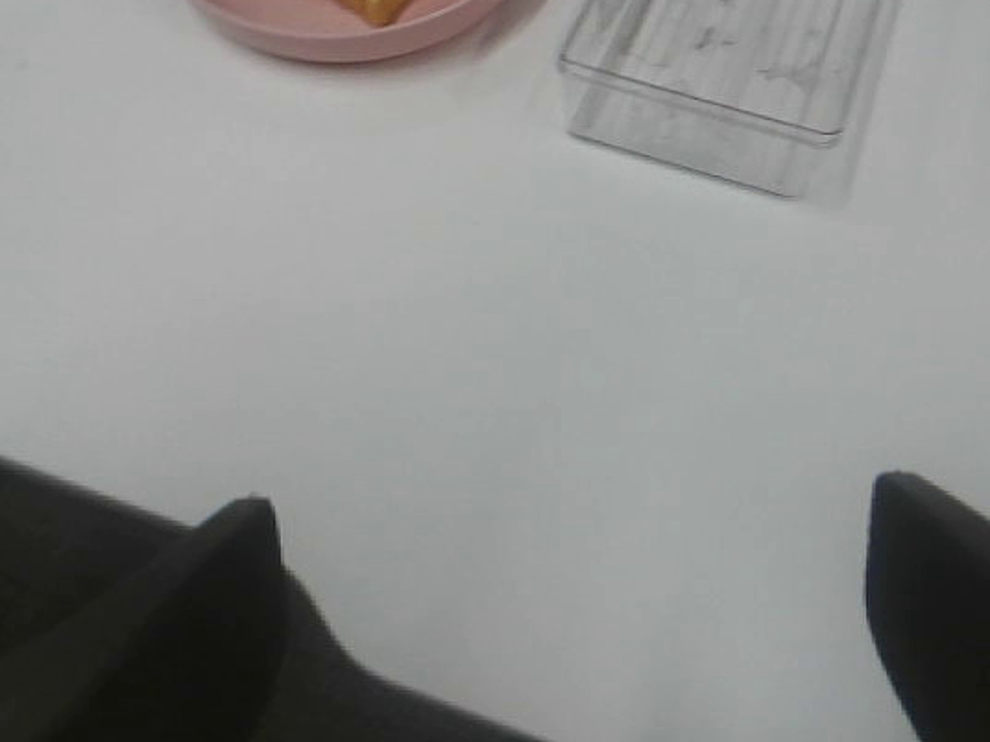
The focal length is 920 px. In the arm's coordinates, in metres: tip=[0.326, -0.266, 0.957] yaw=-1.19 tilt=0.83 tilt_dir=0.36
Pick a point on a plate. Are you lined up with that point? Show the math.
Plate: at (263, 11)
Where the gripper would land if lowered straight down: (532, 689)
Offset right in the image ≈ -0.143 m
Offset up in the image ≈ 0.333 m
Image right, in the arm's axes = (cos(yaw), sin(yaw)) = (cos(-1.19), sin(-1.19)) = (0.372, -0.928)
Image up, in the arm's axes = (-sin(yaw), cos(yaw)) = (0.928, 0.372)
Move = offset right × image right + offset up × image up = -0.143 × (0.372, -0.928) + 0.333 × (0.928, 0.372) = (0.256, 0.257) m
Goal = tip + move = (0.326, -0.266) + (0.256, 0.257) = (0.582, -0.009) m
Length of the move = √(0.256² + 0.257²) = 0.363 m
Lined up (within 0.02 m)? 0.363 ≥ 0.02, so no
